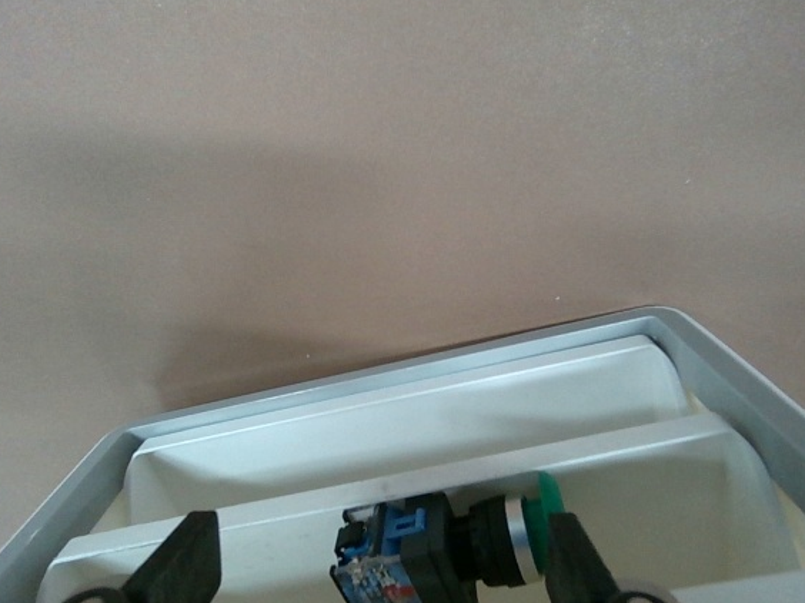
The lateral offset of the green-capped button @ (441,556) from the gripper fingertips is 2 cm to the right.
